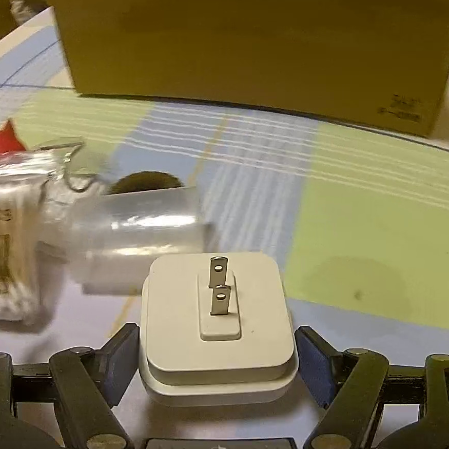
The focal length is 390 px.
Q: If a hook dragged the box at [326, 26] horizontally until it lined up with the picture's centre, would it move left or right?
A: left
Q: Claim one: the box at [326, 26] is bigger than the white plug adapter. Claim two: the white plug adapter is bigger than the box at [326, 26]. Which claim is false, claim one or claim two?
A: claim two
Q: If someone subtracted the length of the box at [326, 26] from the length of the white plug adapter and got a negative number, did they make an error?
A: no
